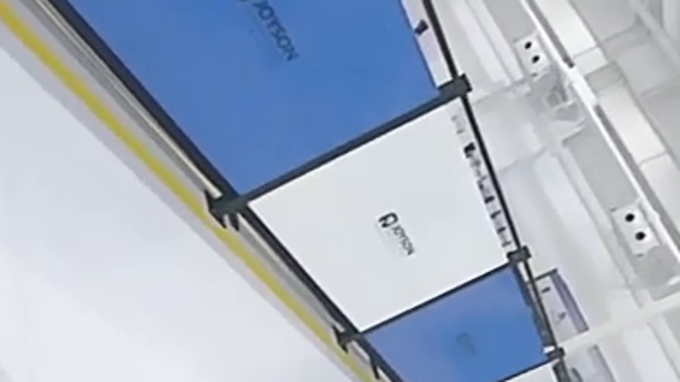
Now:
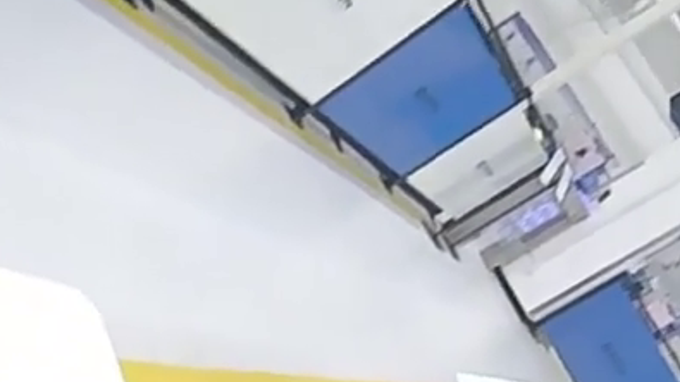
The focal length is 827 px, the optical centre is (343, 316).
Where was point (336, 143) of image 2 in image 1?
[374, 370]
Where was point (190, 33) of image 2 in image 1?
[265, 255]
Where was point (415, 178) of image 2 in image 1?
out of view
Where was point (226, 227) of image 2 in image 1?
out of view
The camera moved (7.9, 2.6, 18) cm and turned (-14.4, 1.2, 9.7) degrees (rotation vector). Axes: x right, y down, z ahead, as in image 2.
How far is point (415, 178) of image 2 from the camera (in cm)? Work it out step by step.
In image 1: out of view, so can't triangulate
Estimated depth ~ 498.7 cm
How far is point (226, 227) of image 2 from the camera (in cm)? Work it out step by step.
In image 1: out of view, so can't triangulate
Estimated depth ~ 271.8 cm
